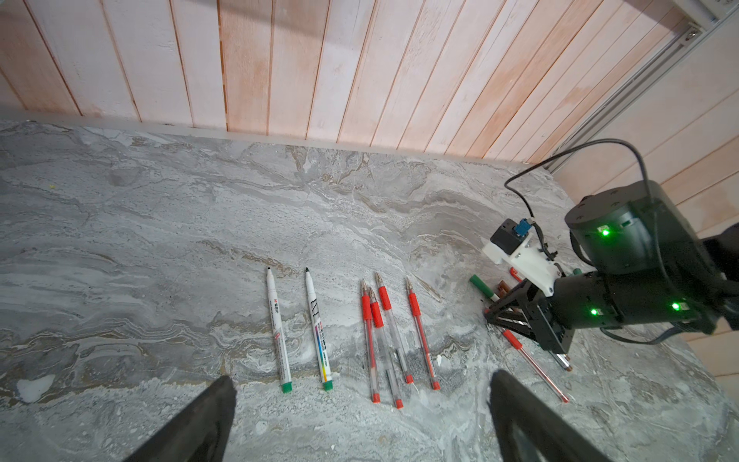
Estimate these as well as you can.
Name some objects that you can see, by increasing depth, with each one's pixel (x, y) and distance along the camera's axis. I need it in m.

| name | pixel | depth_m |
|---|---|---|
| white marker | [283, 363] | 0.267 |
| white marker | [324, 367] | 0.278 |
| red pen | [382, 341] | 0.323 |
| red pen | [395, 337] | 0.328 |

